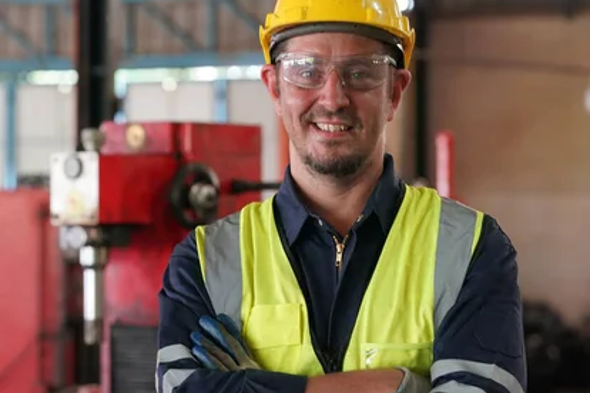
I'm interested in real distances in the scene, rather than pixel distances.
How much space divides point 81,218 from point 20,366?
244 centimetres

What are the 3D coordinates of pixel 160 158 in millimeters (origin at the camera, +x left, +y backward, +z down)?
(442, -3895, -124)

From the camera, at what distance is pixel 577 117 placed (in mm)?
10940

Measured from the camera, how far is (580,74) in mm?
10927

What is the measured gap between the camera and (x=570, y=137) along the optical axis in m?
10.9

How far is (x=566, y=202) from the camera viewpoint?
1091cm

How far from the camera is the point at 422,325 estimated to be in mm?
1881

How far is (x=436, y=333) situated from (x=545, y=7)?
383 inches

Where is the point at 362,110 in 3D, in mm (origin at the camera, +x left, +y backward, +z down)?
(-111, -1943, -141)

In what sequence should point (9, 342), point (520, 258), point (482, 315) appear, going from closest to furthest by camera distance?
point (482, 315), point (9, 342), point (520, 258)

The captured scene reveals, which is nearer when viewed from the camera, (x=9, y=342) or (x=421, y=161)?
(x=9, y=342)

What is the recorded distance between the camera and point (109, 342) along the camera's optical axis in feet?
12.9

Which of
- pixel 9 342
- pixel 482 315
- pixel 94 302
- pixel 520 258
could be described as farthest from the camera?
pixel 520 258

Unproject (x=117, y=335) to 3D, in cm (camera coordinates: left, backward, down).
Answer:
(58, -391, 46)

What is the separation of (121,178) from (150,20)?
8.19 metres

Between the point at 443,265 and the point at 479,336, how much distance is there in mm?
137

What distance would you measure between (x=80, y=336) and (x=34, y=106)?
5.98 meters

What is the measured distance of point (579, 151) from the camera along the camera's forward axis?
35.8 feet

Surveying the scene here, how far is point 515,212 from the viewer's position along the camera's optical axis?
11.0 meters

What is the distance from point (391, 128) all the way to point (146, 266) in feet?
21.3

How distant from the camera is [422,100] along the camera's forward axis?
11.1m

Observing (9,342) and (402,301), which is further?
(9,342)

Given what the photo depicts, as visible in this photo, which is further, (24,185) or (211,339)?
(24,185)
